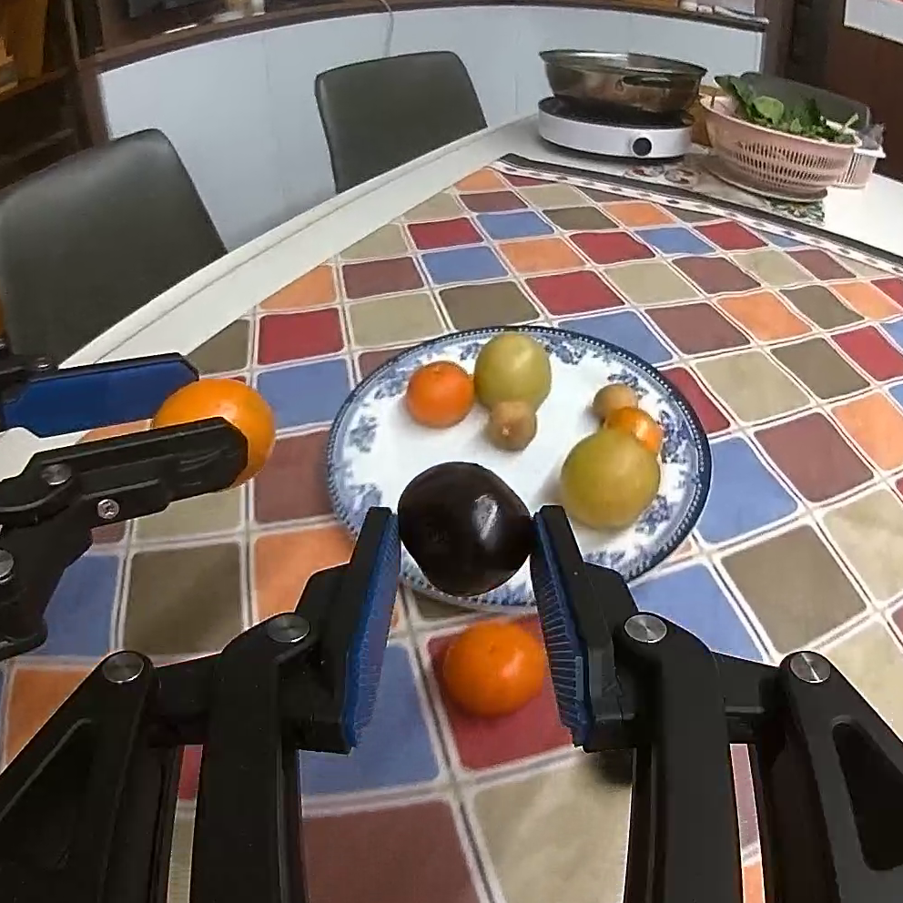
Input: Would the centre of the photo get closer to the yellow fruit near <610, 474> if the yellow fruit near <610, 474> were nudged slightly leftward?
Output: yes
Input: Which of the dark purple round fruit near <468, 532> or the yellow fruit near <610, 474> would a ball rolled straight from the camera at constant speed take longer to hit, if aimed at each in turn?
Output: the yellow fruit
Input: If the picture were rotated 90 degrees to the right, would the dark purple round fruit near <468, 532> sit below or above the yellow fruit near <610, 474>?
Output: above
